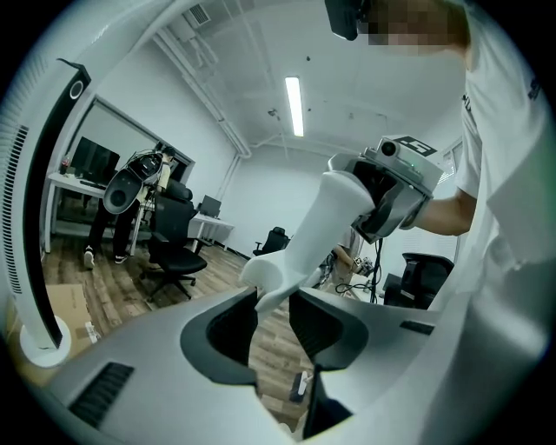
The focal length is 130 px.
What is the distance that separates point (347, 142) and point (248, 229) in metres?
3.57

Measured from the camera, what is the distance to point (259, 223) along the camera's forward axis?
11.842 ft

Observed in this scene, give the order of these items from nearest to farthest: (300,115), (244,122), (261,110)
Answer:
1. (300,115)
2. (261,110)
3. (244,122)

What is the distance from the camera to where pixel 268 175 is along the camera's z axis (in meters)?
3.73

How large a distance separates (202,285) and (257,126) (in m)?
4.01

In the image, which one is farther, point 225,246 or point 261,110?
point 225,246

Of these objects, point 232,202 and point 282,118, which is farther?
point 232,202

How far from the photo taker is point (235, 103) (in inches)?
99.54

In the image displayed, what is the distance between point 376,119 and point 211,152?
12.444ft

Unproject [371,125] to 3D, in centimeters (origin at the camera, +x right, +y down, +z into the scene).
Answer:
(200.5, -212.2, 209.3)

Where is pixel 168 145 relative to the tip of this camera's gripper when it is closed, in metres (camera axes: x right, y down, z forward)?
(-2.057, -1.504, 1.685)

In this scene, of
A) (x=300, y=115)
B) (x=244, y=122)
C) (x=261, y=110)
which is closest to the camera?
(x=300, y=115)

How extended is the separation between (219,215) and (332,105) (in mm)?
4098

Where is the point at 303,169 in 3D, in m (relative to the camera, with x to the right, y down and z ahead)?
(0.711, -1.524, 3.535)

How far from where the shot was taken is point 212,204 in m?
3.19

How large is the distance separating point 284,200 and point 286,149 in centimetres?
137.1

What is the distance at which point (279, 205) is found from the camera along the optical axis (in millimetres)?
3550

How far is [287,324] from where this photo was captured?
4.718ft

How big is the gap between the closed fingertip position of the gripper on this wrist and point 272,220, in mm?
3442

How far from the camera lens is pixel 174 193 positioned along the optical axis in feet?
4.06

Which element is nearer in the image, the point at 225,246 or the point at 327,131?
the point at 327,131

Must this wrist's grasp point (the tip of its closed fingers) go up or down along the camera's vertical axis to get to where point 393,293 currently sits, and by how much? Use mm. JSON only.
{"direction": "down", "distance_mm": 318}

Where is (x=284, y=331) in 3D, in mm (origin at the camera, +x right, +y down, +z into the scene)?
(70, 1275, 1291)

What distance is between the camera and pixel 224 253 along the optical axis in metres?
3.36

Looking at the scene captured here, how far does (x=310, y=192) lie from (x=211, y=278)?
3.00 m

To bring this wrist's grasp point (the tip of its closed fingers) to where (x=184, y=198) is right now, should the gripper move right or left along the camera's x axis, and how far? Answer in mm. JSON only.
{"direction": "left", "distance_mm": 1159}

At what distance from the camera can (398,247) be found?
1.46m
